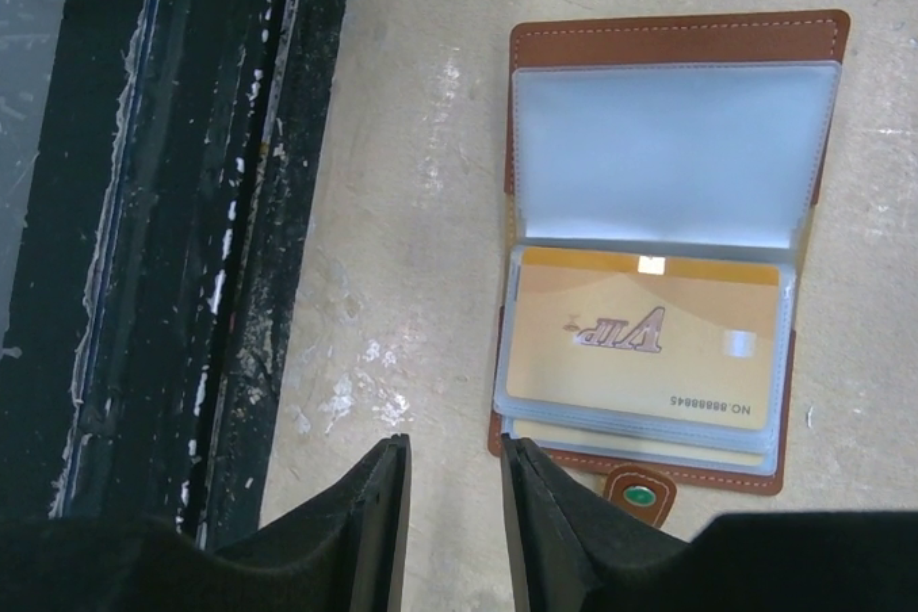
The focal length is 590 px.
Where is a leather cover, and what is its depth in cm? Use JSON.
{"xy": [806, 34], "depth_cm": 17.1}
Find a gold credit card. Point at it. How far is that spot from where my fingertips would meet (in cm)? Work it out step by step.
Where the fingertips would meet: at (454, 464), depth ≈ 14.6 cm
Gold credit card: at (642, 329), depth ≈ 20.0 cm
Forward = object depth − fingertip depth = 20.0 − 14.6 = 5.4 cm
Right of the fingertips ≈ 6.3 cm
Down from the fingertips ≈ -3.2 cm
Distance = √(forward² + right² + down²) = √(5.4² + 6.3² + (-3.2)²) = 8.9 cm
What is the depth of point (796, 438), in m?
0.20
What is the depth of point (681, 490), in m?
0.21
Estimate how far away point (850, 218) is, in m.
0.20
